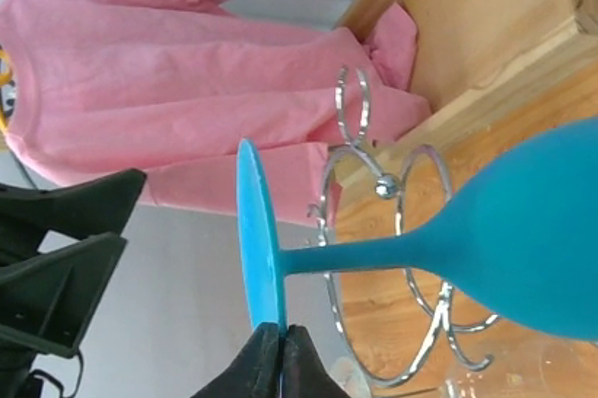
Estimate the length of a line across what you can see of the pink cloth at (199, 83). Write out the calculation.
Real size ≈ 46.3 cm
Endpoints: (0, 43), (411, 126)
Apparent size = √((411 - 0)² + (126 - 43)²) = 419 px
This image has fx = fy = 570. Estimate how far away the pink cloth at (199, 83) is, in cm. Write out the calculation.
Distance = focal length × real size / apparent size = 570 × 46.3 / 419 = 63.0 cm
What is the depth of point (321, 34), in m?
0.748
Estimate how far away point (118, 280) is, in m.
0.911
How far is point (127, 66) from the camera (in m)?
0.637
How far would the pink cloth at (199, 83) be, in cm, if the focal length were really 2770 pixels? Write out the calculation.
Distance = focal length × real size / apparent size = 2770 × 46.3 / 419 = 306.1 cm
